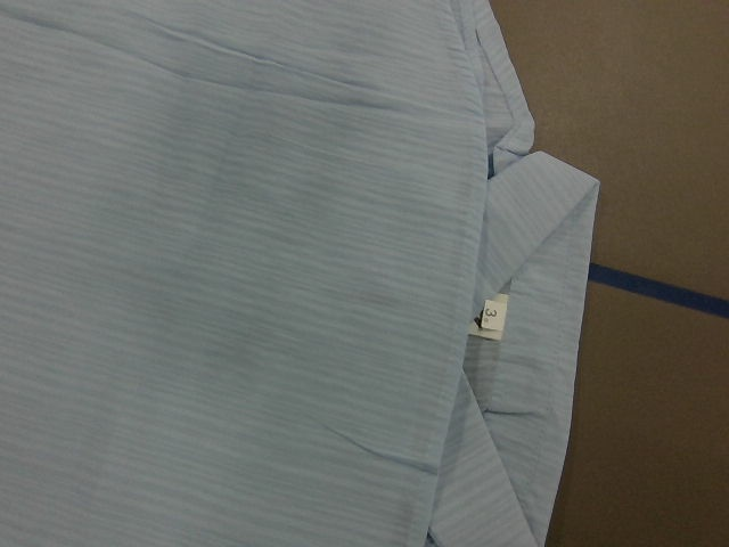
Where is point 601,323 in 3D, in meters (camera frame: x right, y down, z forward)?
(0.126, 0.027, 0.280)

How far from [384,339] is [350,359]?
0.020 metres

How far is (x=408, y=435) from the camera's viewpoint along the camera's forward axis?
10.24 inches

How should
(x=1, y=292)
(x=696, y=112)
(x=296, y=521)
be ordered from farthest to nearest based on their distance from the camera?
(x=696, y=112) → (x=1, y=292) → (x=296, y=521)

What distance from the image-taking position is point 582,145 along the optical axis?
0.995 ft

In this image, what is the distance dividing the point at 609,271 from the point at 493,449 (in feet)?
0.379

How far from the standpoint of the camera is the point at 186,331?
0.270m

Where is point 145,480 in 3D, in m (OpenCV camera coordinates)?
(-0.106, 0.100, 0.252)

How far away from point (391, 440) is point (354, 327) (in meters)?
0.059

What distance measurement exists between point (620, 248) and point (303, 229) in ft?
0.571

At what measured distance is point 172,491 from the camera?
0.824ft

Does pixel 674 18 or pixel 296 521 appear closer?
pixel 296 521

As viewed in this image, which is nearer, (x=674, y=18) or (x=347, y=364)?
(x=347, y=364)

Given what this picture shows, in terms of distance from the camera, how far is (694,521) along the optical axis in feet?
0.847

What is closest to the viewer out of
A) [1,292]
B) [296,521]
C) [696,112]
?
[296,521]

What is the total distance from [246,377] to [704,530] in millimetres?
239

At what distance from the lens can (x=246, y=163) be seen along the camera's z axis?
0.292 m

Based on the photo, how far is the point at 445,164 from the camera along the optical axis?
29.5 cm

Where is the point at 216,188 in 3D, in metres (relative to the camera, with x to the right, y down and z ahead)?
(-0.082, -0.046, 0.289)

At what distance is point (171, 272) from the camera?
277 millimetres

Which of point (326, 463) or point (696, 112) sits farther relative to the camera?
point (696, 112)

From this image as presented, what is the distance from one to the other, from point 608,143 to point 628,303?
0.094 metres

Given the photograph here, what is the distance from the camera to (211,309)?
0.273 metres
